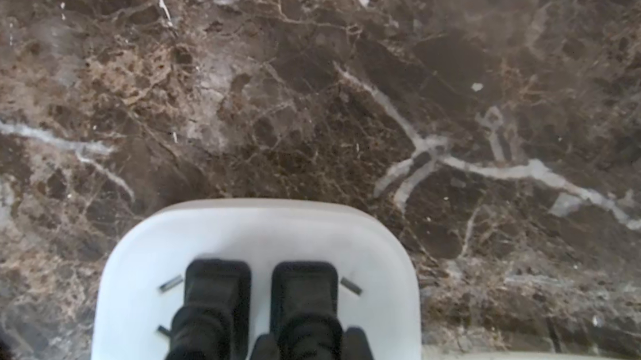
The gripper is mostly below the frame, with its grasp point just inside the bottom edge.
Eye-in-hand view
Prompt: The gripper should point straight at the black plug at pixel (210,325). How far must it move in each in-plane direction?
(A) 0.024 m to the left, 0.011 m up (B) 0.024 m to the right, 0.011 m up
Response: A

